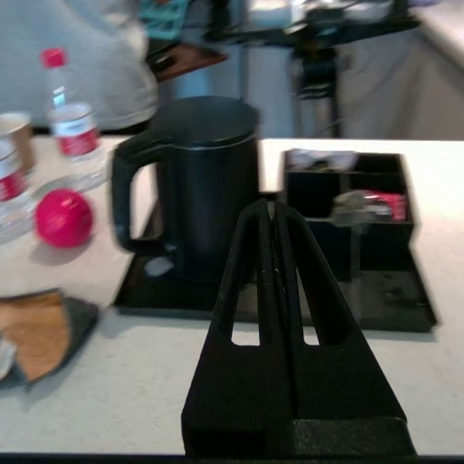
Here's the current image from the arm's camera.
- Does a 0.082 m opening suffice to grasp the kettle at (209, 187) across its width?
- Nope.
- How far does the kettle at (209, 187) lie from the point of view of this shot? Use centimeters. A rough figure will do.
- 44 cm.
